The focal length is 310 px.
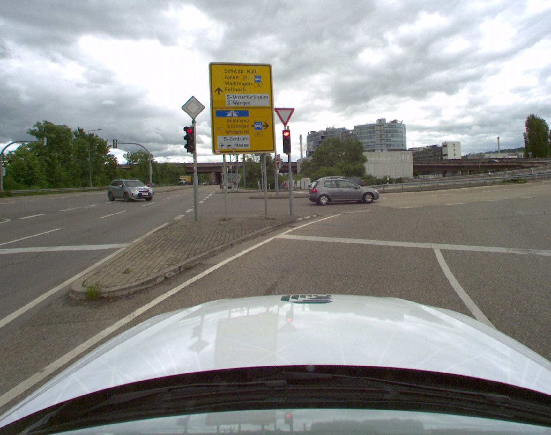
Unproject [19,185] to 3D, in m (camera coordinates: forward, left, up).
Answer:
(40.62, 31.13, 4.12)

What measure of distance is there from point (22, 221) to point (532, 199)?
2458 cm

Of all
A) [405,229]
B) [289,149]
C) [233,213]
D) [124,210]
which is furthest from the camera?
[124,210]

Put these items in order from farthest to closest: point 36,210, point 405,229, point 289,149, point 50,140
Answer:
1. point 50,140
2. point 36,210
3. point 289,149
4. point 405,229

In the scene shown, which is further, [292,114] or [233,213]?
[233,213]

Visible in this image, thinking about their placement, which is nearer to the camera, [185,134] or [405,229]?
[405,229]

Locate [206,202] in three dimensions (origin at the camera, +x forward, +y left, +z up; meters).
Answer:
(22.09, 4.73, 1.09)

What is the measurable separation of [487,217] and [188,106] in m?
11.2

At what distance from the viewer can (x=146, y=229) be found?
1026cm

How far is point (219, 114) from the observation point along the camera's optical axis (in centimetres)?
1090

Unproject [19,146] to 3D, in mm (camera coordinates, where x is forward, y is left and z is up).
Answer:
(42179, 32825, 9266)

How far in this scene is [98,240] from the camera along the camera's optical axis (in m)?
8.66

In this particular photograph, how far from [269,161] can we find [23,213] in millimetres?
43386

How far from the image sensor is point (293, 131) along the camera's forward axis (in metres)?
11.5

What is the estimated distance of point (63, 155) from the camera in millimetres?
49446

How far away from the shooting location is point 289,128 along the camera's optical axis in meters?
11.6

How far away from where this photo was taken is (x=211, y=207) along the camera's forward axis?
18.4 m

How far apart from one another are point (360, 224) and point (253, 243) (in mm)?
3937

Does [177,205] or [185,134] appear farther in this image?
[177,205]

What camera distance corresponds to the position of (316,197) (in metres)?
17.2

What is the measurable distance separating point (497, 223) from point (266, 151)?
7.87 metres

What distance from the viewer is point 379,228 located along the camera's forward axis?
8888mm

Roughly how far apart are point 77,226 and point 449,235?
38.9 ft
